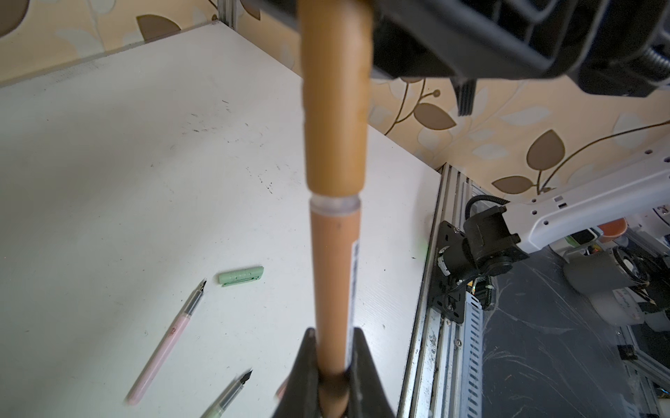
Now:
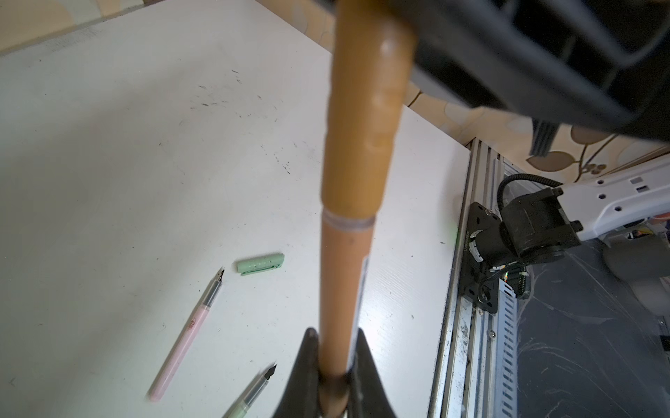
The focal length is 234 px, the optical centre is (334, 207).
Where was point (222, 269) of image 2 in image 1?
[204, 280]
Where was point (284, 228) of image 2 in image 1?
[264, 243]
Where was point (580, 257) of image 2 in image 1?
[542, 272]
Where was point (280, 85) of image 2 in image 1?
[267, 114]
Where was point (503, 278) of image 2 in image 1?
[470, 291]
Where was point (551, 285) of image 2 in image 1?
[515, 297]
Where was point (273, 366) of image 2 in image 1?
[249, 371]
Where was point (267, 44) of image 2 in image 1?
[256, 77]
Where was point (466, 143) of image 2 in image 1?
[437, 168]
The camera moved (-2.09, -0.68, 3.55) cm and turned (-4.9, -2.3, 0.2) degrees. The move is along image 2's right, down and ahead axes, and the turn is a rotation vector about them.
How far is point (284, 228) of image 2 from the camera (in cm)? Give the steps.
In image 1: (264, 243)
Lens distortion: small
Corrected for the turn = (264, 243) rotated by (4.9, 2.3, -0.2) degrees = (275, 223)
Disparity in x = 275 - 284 = -9 px, too small to triangulate
Depth ~ 33.4 cm
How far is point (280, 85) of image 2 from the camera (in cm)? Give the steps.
In image 1: (267, 114)
Lens distortion: small, but non-square pixels can throw off triangulation
Depth ~ 45.6 cm
